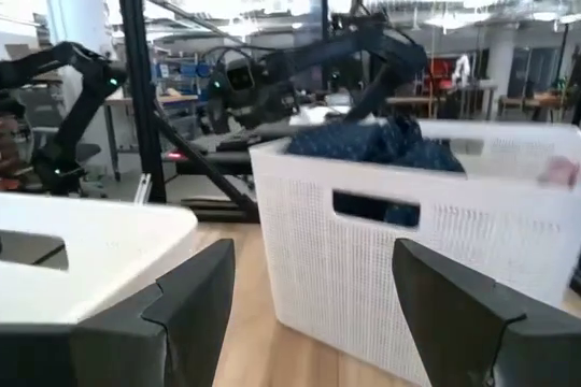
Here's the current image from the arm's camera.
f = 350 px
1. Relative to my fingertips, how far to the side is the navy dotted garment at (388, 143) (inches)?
Best guess: 4.8 inches right.
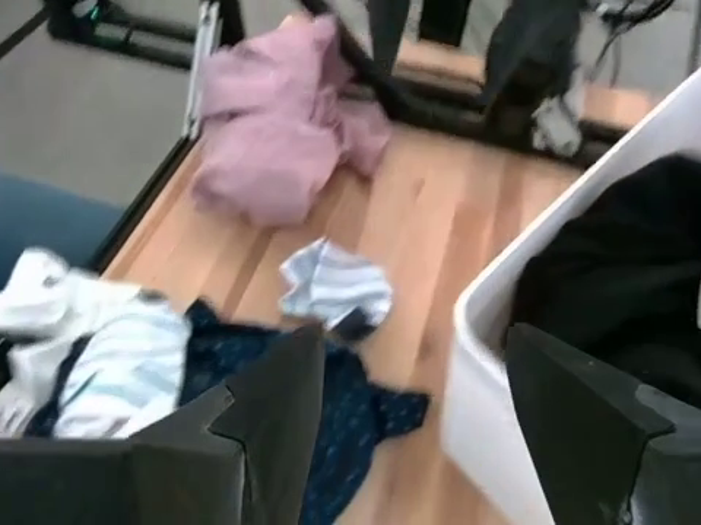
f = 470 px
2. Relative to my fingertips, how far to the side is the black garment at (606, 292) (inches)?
Best guess: 4.5 inches right.
